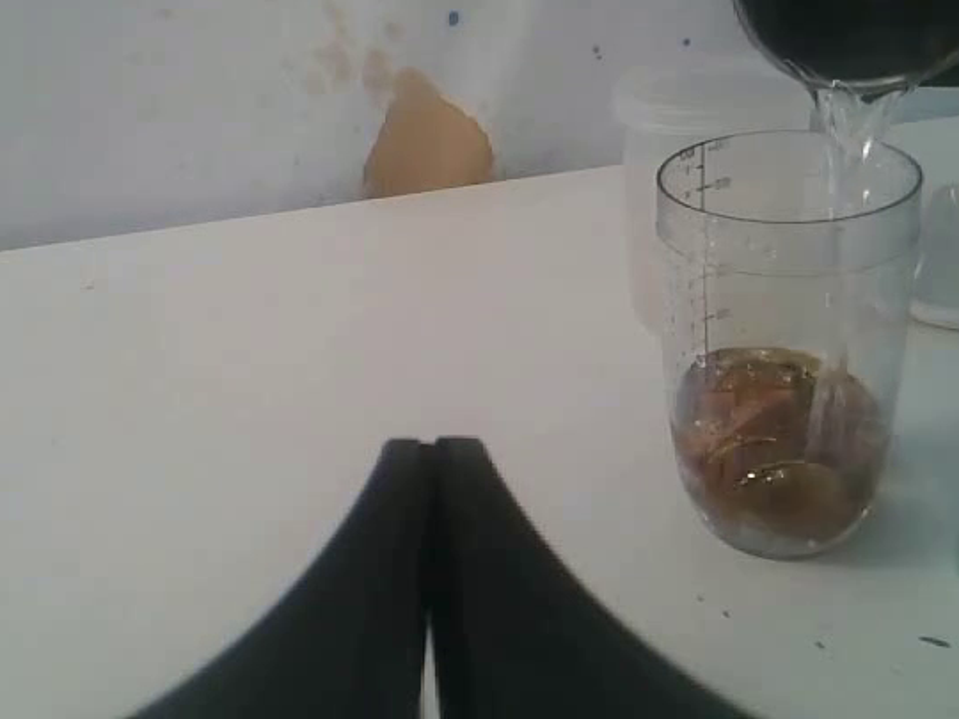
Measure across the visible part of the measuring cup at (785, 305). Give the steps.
Real size ~ 16.5 cm
Endpoints: (779, 558), (790, 130)
Size in pixels = sqrt((790 - 779)**2 + (558 - 130)**2) = 428 px
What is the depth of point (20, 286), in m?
0.65
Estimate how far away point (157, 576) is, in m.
0.38
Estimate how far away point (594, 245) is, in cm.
59.4
